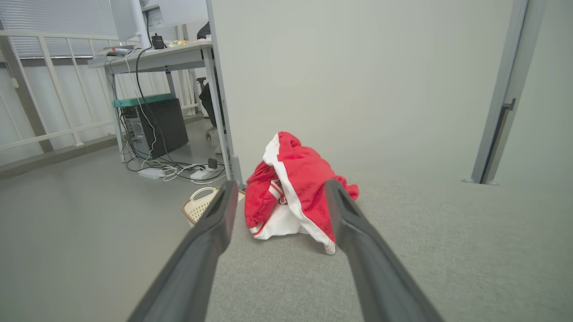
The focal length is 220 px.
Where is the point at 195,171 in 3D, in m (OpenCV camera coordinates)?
(-0.676, 0.020, 1.639)

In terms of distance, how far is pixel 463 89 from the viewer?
64.4 cm

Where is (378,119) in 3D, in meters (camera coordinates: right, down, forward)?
(0.325, -0.173, 0.773)

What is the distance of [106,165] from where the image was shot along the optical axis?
1.85 m

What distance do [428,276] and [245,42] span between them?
92.5 centimetres

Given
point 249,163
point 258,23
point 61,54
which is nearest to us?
point 258,23

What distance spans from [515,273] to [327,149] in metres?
0.70

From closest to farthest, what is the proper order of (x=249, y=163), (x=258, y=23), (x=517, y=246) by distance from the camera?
(x=517, y=246) < (x=258, y=23) < (x=249, y=163)

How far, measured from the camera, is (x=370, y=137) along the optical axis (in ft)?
2.64

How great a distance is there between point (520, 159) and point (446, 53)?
0.40 m

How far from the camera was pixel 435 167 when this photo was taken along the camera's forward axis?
75.9 centimetres

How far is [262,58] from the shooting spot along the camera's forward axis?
85.2cm

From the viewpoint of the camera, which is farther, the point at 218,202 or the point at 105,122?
the point at 105,122

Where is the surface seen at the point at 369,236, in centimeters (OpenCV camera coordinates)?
(2.7, 2.2, 7.1)

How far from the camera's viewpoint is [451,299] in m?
0.21

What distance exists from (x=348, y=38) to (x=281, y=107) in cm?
34.1

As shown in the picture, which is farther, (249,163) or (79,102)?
(79,102)

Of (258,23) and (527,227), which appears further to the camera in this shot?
(258,23)

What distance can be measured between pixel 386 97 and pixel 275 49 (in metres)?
0.44

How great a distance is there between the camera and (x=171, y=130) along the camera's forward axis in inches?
79.68

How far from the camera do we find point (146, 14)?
1.24m

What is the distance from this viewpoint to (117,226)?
1.07m

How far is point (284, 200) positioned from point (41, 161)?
2.63m
